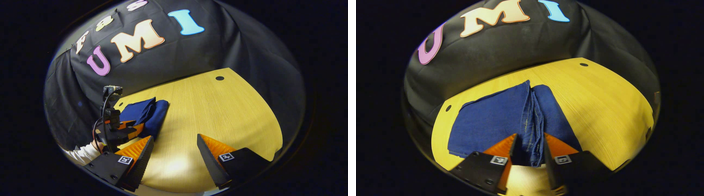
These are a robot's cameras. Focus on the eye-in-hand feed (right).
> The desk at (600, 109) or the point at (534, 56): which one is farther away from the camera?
point at (534, 56)
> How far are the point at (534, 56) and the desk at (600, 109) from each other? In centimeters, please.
38.1
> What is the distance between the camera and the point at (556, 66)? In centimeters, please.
37.5
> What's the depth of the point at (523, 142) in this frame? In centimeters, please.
12.9
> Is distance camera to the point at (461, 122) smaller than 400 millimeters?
yes
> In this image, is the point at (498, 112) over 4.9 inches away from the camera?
yes
